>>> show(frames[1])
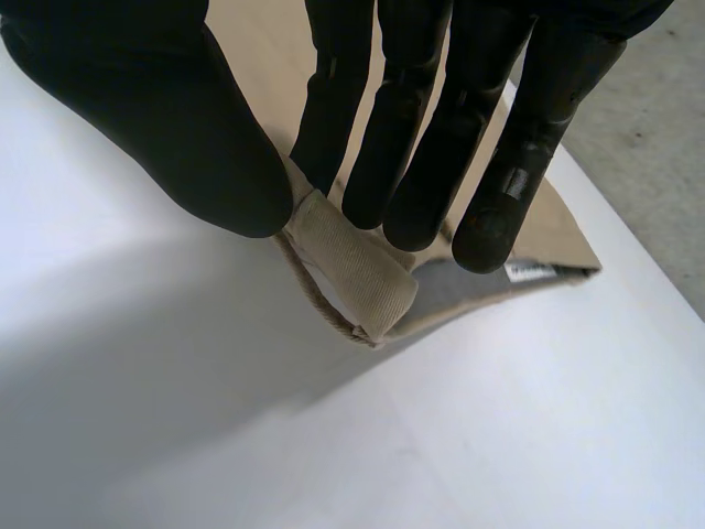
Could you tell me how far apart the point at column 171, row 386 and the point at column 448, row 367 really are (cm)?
About 14.3 cm.
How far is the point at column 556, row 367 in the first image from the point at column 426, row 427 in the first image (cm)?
About 14.0 cm.
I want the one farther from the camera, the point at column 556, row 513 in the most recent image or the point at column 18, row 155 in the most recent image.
The point at column 556, row 513 in the most recent image.
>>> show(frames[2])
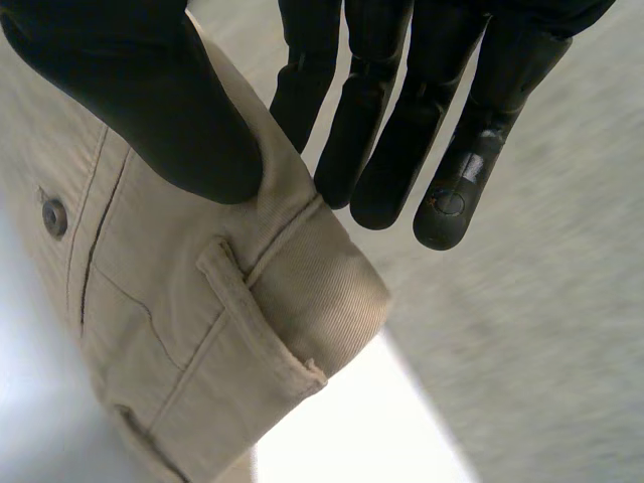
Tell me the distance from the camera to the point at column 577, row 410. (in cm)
About 61.1 cm.
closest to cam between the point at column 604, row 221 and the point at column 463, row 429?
The point at column 604, row 221.
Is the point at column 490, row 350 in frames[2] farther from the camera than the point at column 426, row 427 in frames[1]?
Yes.
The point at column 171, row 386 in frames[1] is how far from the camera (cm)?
About 15.2 cm.
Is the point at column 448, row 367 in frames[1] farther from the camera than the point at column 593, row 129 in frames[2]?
No.
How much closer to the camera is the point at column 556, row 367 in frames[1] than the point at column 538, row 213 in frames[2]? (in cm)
32.4 cm.
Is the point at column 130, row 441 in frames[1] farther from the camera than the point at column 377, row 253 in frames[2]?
No.
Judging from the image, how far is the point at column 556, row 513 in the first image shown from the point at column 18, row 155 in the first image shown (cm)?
About 29.8 cm.
